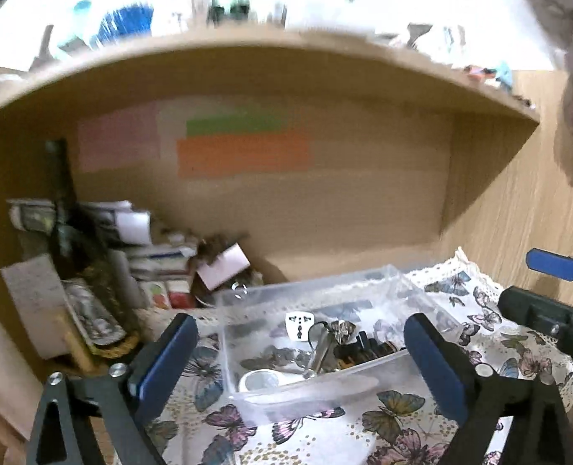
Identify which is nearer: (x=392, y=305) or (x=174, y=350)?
(x=174, y=350)

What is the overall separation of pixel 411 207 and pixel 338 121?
233mm

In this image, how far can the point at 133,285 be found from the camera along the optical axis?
270 millimetres

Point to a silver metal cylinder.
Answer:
(322,352)

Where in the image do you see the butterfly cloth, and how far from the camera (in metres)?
[385,446], 0.171 metres

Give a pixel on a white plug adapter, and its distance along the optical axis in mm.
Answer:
(300, 325), 308 mm

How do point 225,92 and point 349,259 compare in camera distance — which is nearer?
point 225,92

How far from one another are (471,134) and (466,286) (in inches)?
12.03

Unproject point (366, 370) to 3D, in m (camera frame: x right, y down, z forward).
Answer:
(0.072, 0.127, 0.204)

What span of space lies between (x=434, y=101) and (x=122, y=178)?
500 millimetres

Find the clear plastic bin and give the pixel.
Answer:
(389,277)

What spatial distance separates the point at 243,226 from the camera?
0.42 m

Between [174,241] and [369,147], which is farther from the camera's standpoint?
[369,147]

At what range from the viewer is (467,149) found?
40.4 cm

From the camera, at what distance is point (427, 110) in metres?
0.41

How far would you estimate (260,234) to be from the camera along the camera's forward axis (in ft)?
1.41

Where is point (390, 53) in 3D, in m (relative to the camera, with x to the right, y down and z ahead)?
(0.082, -0.149, 0.161)

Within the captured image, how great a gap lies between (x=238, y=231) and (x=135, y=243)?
0.18m

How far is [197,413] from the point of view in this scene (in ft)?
0.70

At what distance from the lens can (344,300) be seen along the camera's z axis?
1.321 ft

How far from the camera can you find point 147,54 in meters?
0.13
